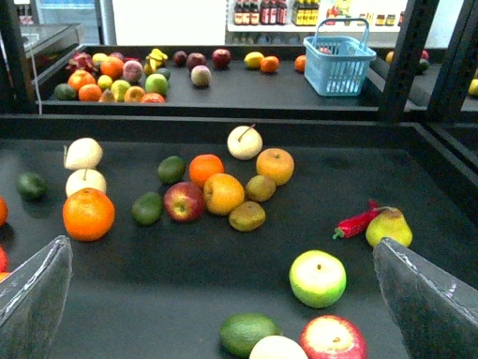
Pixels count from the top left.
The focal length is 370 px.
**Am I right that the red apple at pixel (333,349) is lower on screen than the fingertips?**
Yes.

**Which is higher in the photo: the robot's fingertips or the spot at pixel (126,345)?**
The robot's fingertips.

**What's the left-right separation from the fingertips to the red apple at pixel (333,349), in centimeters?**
16.9 cm to the right.

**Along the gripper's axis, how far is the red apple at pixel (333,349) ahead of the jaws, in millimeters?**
Around 208 mm.

